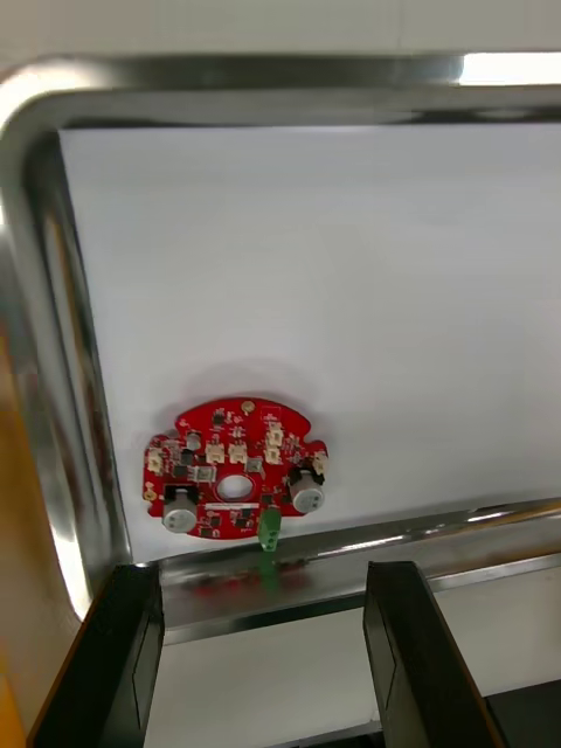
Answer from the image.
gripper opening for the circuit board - 86 mm.
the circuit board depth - 227 mm.
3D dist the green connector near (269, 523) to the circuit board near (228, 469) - 38 mm.
